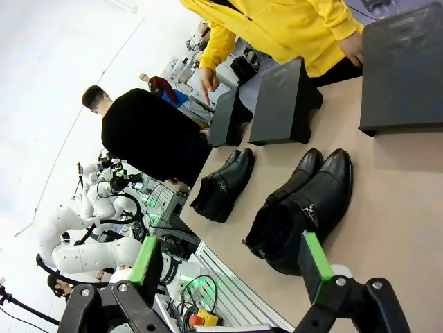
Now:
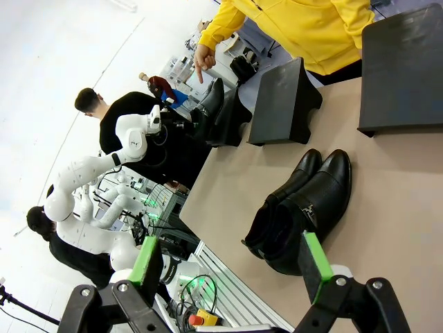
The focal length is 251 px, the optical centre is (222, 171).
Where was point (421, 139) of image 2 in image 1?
[422, 139]
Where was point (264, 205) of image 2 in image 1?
[265, 204]
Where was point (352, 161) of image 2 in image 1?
[353, 161]
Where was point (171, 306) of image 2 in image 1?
[171, 307]
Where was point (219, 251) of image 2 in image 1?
[220, 251]
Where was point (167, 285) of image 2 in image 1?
[168, 285]
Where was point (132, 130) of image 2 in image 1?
moved
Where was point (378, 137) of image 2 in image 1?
[379, 136]
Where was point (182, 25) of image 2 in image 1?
[182, 25]
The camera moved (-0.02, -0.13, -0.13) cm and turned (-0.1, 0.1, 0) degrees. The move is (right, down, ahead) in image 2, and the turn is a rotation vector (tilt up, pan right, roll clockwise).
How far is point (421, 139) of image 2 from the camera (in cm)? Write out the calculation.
Same point in image 1: (422, 139)
Lens distortion: too large to triangulate
Estimated depth ≈ 33.9 cm
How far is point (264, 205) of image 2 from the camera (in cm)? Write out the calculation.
Same point in image 1: (265, 204)
Lens distortion: small
With the camera's turn undone = (265, 204) rotated by (0.1, -0.1, 0) degrees = (265, 204)
Disparity in x = 265 - 264 = 1 px, too small to triangulate
Estimated depth ≈ 52.4 cm
